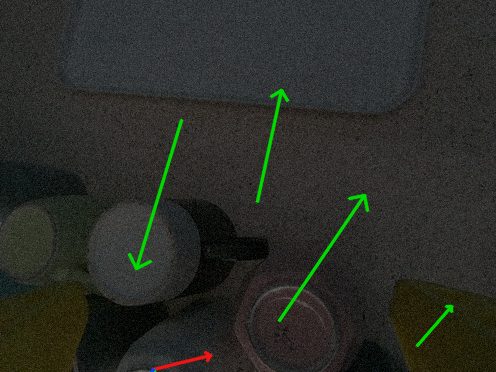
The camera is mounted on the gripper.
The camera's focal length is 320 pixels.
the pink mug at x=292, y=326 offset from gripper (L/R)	29 mm to the right
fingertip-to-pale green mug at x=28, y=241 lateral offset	150 mm to the left
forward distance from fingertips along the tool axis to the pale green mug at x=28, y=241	119 mm
